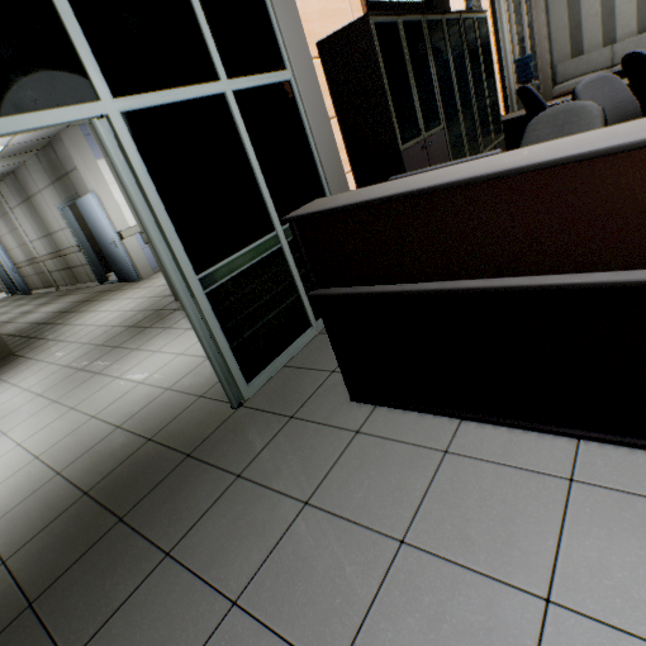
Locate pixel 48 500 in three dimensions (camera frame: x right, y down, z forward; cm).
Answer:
(-181, 117, 259)

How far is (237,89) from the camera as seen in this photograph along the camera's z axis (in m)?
2.85

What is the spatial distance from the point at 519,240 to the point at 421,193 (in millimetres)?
399

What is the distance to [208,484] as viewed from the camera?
2.27 metres

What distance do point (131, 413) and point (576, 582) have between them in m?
3.13

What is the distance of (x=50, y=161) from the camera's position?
8.62m

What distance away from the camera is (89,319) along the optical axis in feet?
23.2

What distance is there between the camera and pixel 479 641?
1281 millimetres

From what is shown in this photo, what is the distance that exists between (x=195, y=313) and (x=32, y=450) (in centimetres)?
209

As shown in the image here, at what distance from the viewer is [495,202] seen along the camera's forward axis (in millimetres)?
1503

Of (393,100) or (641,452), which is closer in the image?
(641,452)

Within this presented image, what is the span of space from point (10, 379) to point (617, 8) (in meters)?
14.8

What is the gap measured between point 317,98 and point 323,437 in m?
2.86

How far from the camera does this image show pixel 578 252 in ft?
4.75

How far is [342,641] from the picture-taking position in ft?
4.54

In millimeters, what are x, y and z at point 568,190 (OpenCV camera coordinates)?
(797, -434, 1367)

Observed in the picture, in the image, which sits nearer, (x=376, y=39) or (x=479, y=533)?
(x=479, y=533)

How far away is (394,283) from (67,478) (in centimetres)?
262

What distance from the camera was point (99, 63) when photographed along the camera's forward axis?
2123 mm

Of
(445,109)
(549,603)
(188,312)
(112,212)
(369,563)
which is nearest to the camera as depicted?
(549,603)

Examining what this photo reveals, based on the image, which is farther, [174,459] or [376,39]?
[376,39]

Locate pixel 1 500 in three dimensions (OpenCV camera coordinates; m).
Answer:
(-2.28, 1.26, 2.76)

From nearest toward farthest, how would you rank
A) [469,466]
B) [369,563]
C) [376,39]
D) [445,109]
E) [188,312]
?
1. [369,563]
2. [469,466]
3. [188,312]
4. [376,39]
5. [445,109]
